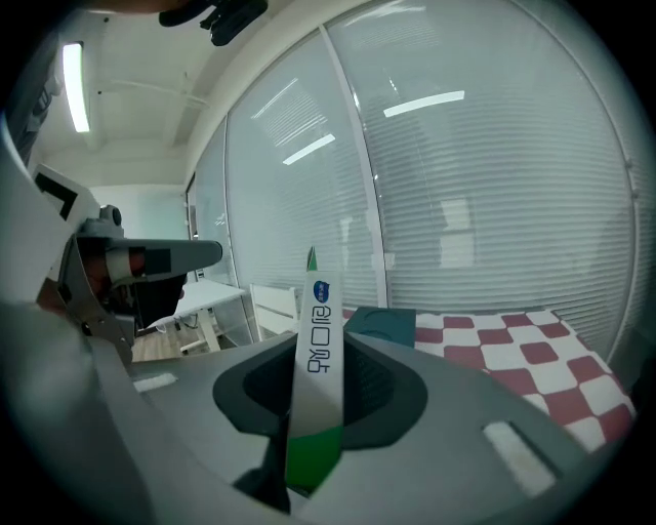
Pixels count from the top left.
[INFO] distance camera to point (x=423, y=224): 41 centimeters
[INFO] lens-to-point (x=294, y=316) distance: 57 centimeters
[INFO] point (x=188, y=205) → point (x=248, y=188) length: 214 centimeters
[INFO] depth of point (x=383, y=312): 34 centimeters
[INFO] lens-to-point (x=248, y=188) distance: 80 centimeters
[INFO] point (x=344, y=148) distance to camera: 48 centimeters
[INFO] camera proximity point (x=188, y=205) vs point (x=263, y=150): point (x=263, y=150)
